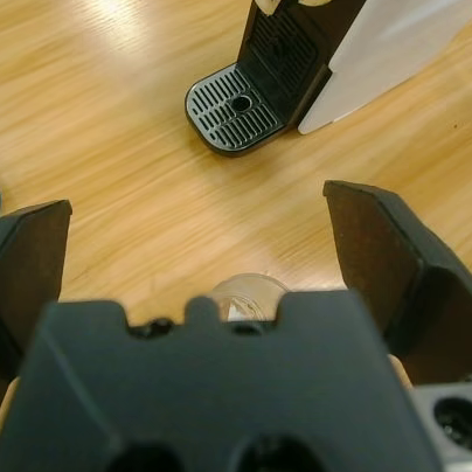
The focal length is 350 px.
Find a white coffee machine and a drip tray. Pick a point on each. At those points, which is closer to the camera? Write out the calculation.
White coffee machine: at (360, 2), depth ~ 20.3 cm
Drip tray: at (229, 113), depth ~ 33.2 cm
Comparison: 20.3 < 33.2
Answer: white coffee machine
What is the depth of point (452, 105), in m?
0.387
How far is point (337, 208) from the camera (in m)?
0.115
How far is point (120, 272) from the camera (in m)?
0.309
